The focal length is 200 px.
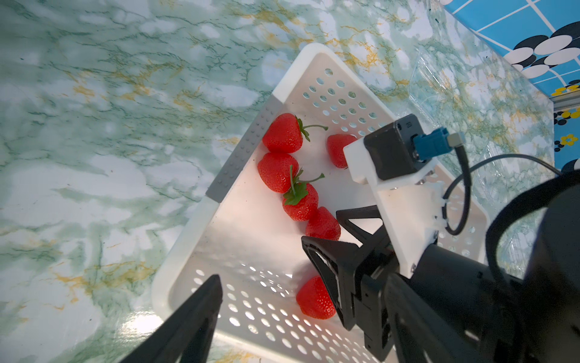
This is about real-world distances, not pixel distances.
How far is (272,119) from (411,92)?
0.961 ft

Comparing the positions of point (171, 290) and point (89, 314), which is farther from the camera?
point (89, 314)

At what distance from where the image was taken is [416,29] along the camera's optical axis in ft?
1.172

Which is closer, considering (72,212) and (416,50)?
(72,212)

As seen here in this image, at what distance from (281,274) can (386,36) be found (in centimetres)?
36.1

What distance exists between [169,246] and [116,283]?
44 mm

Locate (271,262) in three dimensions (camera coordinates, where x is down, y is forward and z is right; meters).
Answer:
(0.095, 0.225, -0.031)

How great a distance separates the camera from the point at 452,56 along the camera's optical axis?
0.397m

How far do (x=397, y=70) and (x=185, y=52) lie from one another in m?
0.303

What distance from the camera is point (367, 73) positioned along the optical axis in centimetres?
30.2

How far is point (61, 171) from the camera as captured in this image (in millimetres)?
161

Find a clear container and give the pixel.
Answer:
(439, 85)

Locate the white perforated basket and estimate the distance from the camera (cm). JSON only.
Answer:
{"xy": [183, 248], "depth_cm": 11.9}

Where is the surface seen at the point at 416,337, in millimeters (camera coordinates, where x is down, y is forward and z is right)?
(55, 72, 41)

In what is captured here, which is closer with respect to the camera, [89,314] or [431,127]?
[89,314]

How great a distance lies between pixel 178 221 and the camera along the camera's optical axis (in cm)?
19.1

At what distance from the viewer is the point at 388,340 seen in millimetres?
139

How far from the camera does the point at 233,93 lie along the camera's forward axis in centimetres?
22.1

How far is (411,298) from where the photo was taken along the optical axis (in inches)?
3.07
